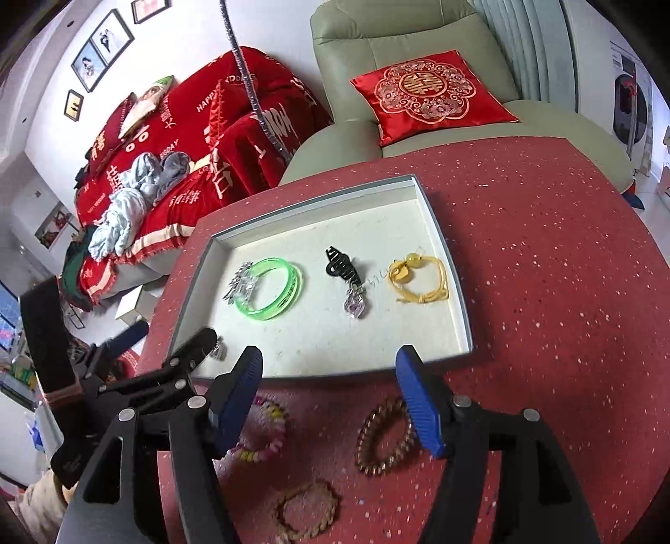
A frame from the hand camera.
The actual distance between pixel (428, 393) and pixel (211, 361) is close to 24.4 centimetres.
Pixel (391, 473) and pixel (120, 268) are 165.1 centimetres apart.
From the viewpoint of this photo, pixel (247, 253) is 34.3 centimetres away.
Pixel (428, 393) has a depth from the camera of 8.1 centimetres.
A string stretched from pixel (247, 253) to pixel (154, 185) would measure 122.7 centimetres.
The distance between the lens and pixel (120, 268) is 116.2 centimetres.
